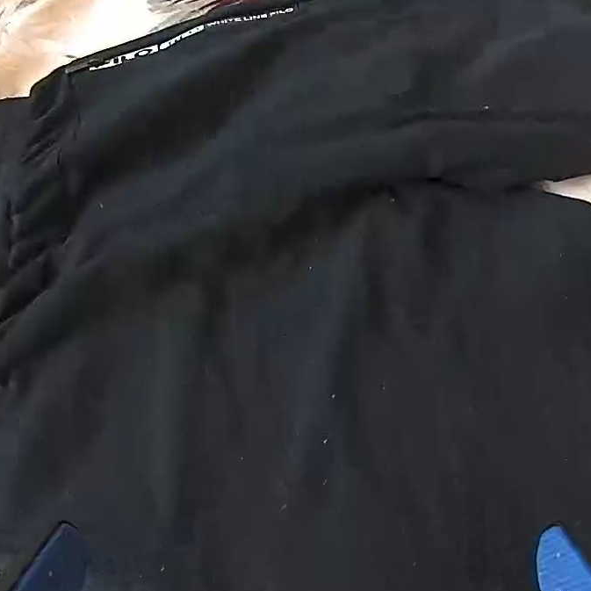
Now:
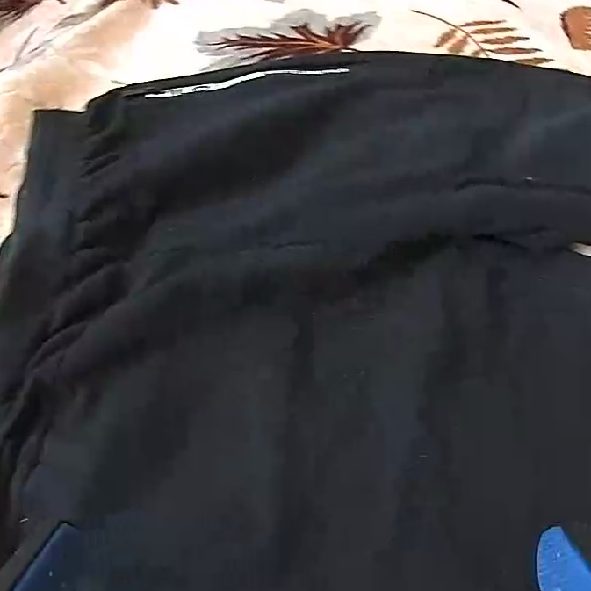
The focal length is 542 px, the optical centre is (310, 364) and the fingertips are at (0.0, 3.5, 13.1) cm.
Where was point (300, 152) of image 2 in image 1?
[237, 107]
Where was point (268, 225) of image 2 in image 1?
[194, 191]
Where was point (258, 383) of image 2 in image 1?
[170, 361]
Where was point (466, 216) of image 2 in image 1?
[407, 157]
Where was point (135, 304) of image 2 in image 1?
[61, 289]
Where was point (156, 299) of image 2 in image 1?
[79, 281]
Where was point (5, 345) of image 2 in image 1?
out of view
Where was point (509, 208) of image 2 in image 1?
[458, 144]
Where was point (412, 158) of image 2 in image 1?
[354, 98]
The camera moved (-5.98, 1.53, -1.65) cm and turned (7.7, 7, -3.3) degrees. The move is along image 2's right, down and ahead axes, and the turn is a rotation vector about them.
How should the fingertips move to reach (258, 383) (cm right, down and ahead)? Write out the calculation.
Same point in image 1: (170, 361)
Lens distortion: small
Without the rotation = (170, 361) rotated by (-7.7, -7, 3.3) degrees = (94, 425)
Parallax in x = 94 − 258 = -164 px
Pixels from centre = 94 − 310 = -216 px
Depth = (focal length × move right − pixels from centre × move ahead) ÷ parallax = (542 × (-5.98) − (-216) × (-1.65)) ÷ (-164) = (-3241.16 − 356.4) ÷ (-164) = -3597.56 ÷ (-164) = 21.9 cm
Right of the camera = (x − centre x) × depth ÷ focal length = (258 − 310) × 21.9 ÷ 542 = -2.1 cm
Down from the camera = (y − centre y) × depth ÷ focal length = (383 − 364) × 21.9 ÷ 542 = 0.8 cm
Offset = (right, down, depth) − fingertips = (-2.1, 0.8, 21.9) − (0.0, 3.5, 13.1) = (-2.1, -2.7, 8.8) cm
Between the fingers? no
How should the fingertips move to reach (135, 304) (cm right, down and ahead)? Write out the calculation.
Same point in image 1: (61, 289)
Lens distortion: too large to triangulate
Depth ≈ 21.5 cm
Right of the camera ≈ -7.3 cm
Down from the camera ≈ -2.5 cm
Offset = (right, down, depth) − fingertips = (-7.3, -2.5, 21.5) − (0.0, 3.5, 13.1) = (-7.3, -6.0, 8.4) cm
Between the fingers? no
